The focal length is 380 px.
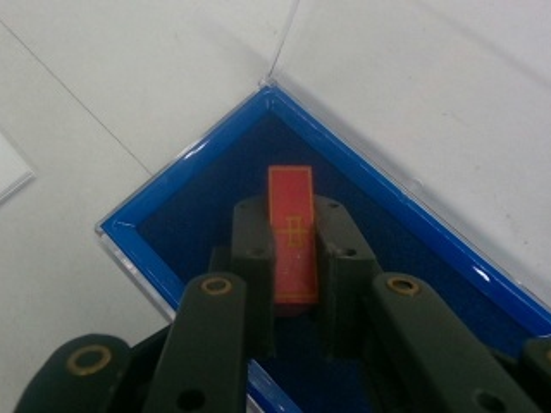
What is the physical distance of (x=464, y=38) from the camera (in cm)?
17.8

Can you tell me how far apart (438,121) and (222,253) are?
4.80 inches

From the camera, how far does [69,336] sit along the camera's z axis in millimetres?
126

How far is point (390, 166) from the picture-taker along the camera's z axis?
15.4 cm

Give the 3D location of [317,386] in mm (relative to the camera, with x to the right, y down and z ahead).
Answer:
(12, 53, 112)

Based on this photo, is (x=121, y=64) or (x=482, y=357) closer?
(x=482, y=357)

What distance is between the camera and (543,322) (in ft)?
0.391

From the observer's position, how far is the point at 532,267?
0.471ft

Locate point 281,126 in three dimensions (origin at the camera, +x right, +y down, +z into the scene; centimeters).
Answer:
(0.2, -3.0, 14.1)

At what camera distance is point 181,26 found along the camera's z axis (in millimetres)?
174

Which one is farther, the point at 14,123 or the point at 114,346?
the point at 14,123

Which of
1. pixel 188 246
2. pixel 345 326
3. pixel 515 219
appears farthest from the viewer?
pixel 515 219

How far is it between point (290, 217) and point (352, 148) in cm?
5.5

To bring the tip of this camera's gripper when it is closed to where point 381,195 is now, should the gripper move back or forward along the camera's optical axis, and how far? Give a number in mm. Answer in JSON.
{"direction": "forward", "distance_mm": 19}

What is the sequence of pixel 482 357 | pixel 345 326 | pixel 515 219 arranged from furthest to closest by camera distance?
pixel 515 219 → pixel 345 326 → pixel 482 357

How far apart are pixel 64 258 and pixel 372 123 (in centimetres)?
13.4

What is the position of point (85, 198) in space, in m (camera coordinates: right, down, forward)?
(-0.075, -0.003, 0.143)

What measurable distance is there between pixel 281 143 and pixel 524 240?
0.099 meters

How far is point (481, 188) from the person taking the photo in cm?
15.3

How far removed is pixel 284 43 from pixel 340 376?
0.141 metres

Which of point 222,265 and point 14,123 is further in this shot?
point 14,123

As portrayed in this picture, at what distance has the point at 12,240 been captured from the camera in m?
0.136

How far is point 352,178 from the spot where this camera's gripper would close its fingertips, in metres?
0.037

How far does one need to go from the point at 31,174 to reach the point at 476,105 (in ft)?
0.617

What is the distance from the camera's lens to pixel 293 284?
8.7 centimetres

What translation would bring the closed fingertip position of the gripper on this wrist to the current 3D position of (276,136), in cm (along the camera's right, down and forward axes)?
(-0.2, -3.2, 2.6)

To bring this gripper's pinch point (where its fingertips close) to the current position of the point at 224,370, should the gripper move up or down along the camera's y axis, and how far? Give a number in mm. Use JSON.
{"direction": "down", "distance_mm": 16}
